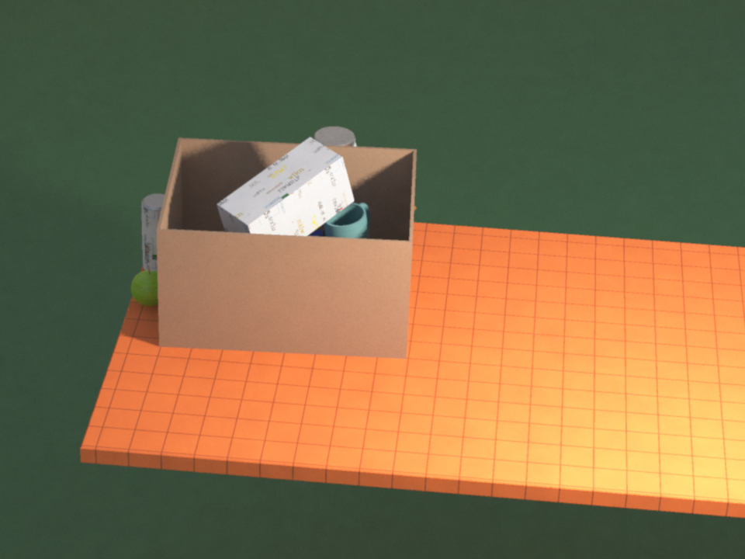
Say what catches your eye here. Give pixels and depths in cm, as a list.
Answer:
- box (290,194): 341.6 cm

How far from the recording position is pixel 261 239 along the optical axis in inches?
133.17

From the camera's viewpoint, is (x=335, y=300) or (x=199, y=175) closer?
(x=335, y=300)

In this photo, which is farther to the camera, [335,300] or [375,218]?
[375,218]

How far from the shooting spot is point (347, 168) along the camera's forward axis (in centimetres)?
364.8

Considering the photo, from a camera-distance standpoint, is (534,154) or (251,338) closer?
(251,338)

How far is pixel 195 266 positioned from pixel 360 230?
0.921 ft

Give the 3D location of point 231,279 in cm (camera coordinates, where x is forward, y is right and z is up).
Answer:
(342.4, -22.3, 0.1)

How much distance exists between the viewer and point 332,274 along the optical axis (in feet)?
11.195

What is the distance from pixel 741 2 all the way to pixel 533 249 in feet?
9.263

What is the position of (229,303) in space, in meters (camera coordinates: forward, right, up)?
(3.450, -0.228, -0.039)

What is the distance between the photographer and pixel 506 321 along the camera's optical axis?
11.802 ft

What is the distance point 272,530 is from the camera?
425.4 cm

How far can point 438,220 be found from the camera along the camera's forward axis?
527.6 cm

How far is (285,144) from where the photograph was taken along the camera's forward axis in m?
3.627

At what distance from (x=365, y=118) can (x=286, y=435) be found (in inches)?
97.83

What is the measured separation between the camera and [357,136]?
18.435 ft

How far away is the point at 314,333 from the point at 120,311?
149.4 cm
